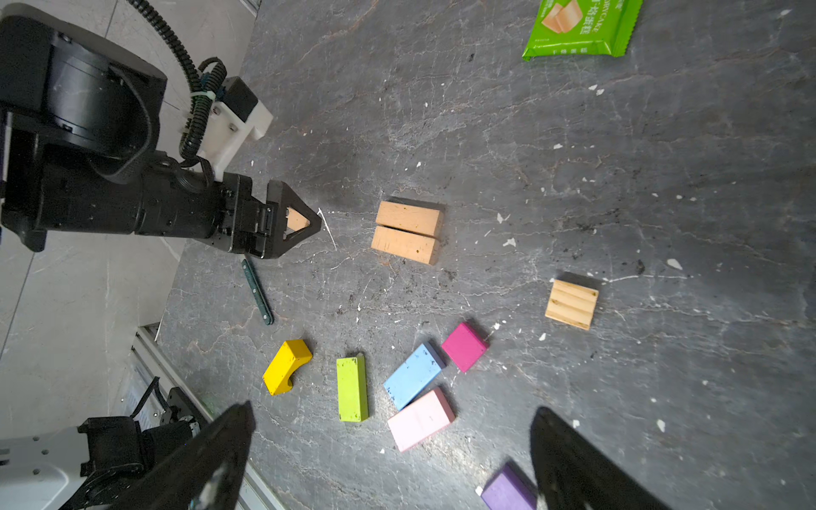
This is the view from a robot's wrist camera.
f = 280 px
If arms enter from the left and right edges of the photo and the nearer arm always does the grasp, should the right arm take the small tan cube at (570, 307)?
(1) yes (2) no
(1)

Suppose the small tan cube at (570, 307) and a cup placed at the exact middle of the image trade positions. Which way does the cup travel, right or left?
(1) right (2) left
(1)

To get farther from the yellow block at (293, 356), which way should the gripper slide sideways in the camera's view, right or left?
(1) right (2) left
(1)

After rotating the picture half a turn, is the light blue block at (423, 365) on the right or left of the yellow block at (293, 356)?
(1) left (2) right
(1)

